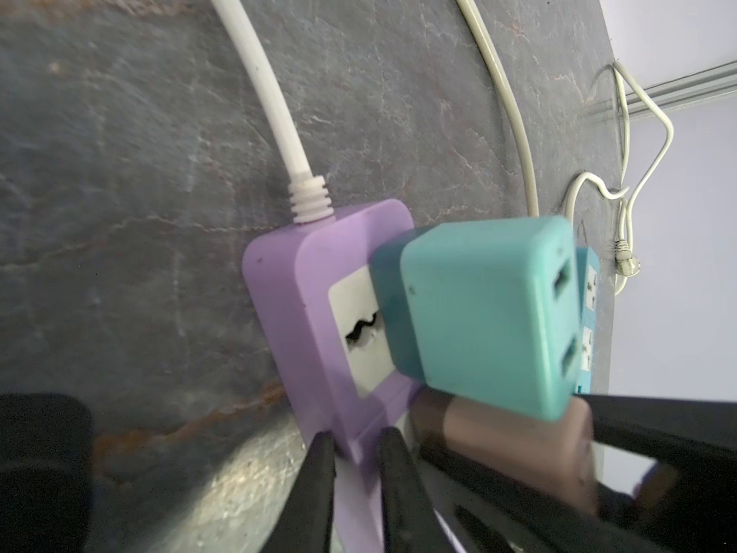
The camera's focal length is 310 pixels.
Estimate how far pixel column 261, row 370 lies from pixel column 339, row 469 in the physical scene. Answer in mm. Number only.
38

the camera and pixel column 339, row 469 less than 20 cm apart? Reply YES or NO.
YES

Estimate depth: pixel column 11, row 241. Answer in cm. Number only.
6.1

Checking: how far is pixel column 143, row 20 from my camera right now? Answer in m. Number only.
0.075

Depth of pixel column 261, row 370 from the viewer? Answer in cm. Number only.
10.2

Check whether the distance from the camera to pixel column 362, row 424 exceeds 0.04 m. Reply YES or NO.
YES

